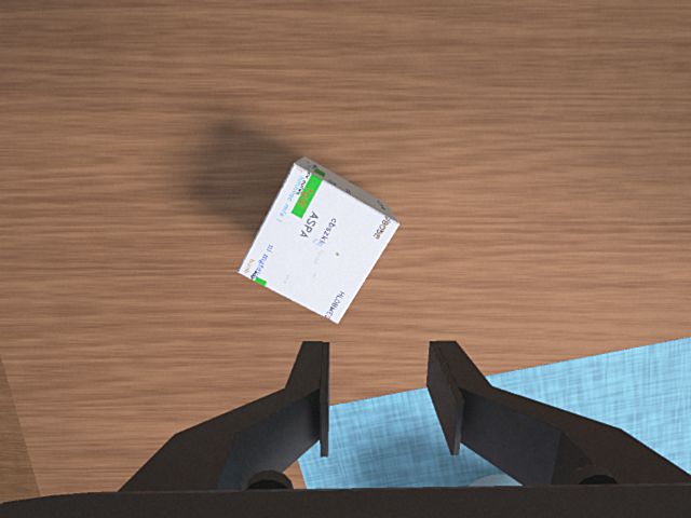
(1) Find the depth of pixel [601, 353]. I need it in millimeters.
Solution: Close to 293 mm.
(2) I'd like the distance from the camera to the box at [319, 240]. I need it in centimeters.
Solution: The box at [319, 240] sits about 20.0 cm away.
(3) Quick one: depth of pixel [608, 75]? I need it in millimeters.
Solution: Somewhere near 238 mm.
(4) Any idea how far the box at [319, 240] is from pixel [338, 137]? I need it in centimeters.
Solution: ~8.0 cm
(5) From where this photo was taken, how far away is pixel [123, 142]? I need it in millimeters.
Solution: 246 mm or so.
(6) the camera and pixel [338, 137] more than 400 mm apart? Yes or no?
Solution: No
